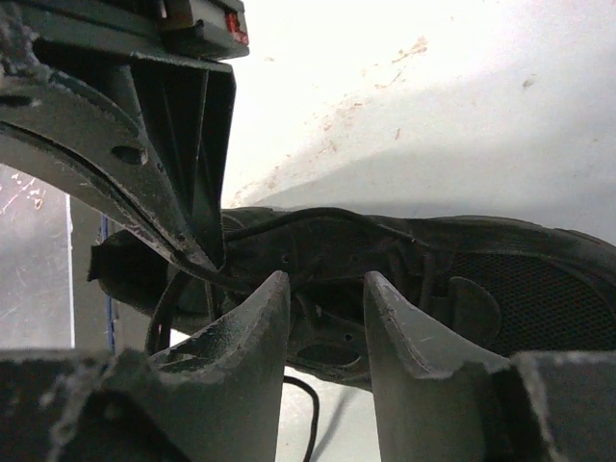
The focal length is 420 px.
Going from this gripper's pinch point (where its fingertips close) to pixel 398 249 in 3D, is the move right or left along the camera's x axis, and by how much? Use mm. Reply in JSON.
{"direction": "right", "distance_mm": 33}

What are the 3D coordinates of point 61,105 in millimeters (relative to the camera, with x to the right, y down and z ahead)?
(-46, -24, 79)

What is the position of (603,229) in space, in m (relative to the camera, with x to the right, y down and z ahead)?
(0.147, -0.001, 0.198)

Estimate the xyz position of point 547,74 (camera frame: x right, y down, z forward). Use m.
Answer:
(0.130, -0.085, 0.217)

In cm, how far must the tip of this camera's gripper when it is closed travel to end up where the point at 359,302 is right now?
3.6

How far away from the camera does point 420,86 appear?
256 mm

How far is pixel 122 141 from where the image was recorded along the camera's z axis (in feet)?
0.330

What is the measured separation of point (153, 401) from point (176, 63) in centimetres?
9.6

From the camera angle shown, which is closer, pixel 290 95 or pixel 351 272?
pixel 351 272

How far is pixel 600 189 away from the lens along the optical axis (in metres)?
0.200

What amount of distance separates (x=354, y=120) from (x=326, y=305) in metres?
0.149

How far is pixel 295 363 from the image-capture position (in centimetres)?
19.9

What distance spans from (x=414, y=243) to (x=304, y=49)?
0.197 metres

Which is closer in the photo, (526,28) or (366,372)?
(366,372)

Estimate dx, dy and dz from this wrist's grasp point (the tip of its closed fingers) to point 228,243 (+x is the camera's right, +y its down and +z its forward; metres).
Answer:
(-0.042, -0.013, 0.044)

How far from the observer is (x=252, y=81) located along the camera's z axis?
33.4 centimetres

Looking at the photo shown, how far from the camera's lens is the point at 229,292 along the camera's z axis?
0.185 meters

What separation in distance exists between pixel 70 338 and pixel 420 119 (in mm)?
408

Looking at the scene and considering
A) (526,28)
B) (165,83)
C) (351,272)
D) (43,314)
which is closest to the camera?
(165,83)

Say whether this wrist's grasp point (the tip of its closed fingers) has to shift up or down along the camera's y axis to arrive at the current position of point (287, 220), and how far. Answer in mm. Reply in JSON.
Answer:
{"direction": "up", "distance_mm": 23}

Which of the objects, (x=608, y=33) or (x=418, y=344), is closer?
(x=418, y=344)

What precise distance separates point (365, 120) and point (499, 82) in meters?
0.085

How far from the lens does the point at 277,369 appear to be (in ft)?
0.417

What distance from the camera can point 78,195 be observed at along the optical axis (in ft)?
0.412

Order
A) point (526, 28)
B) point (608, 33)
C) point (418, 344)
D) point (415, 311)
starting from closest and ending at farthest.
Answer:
point (418, 344) < point (415, 311) < point (608, 33) < point (526, 28)

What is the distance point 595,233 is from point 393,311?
0.157 m

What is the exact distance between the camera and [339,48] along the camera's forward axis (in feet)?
0.955
